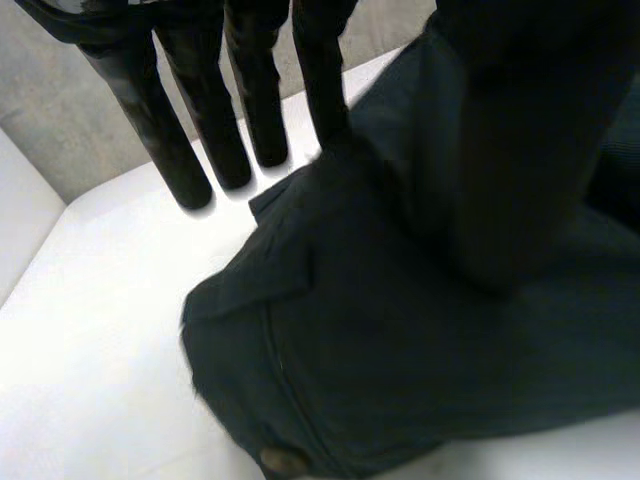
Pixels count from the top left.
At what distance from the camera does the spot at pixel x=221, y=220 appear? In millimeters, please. 424
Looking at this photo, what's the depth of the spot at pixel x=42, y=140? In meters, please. 0.574
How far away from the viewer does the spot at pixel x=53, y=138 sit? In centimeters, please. 57.7
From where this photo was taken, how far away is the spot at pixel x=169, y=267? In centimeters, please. 38.5
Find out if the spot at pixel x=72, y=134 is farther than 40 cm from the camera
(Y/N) Y
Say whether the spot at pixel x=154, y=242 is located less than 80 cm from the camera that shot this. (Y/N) Y
